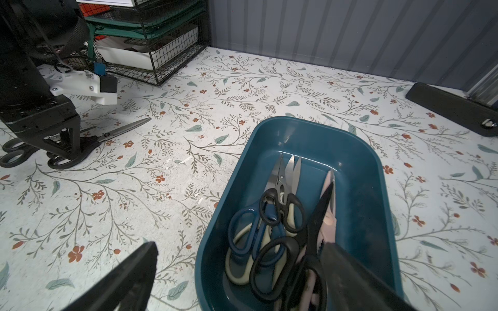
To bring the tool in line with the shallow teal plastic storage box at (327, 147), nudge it right.
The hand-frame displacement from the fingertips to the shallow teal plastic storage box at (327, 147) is 13.2 cm right, 2.7 cm down and 18.4 cm forward.
